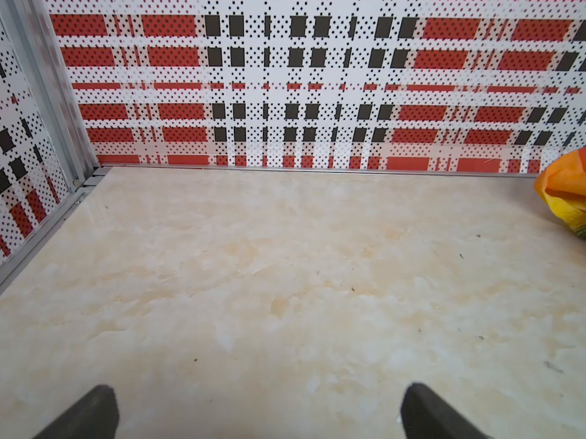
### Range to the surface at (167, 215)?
0.339 m from the camera.

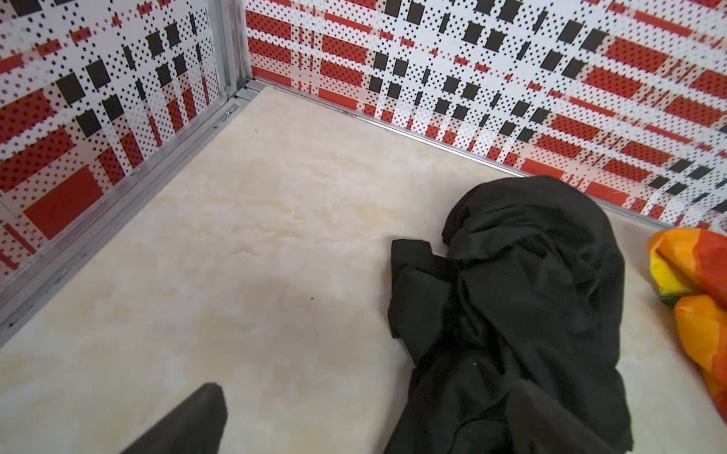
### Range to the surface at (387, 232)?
0.334 m from the camera.

